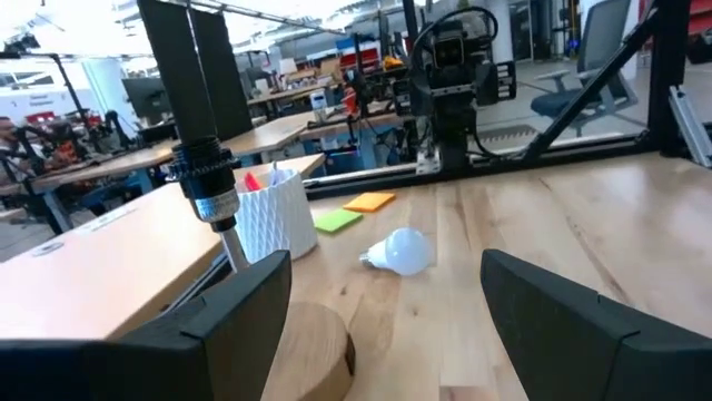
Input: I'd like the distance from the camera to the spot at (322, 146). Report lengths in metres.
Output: 2.801 m
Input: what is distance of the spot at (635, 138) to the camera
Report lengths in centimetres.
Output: 66.3 cm
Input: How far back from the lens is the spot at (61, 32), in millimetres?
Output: 4350 mm
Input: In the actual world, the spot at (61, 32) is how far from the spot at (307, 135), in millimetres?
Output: 4175 mm
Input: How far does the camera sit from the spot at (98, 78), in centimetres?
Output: 433.9 cm
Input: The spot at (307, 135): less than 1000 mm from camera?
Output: No
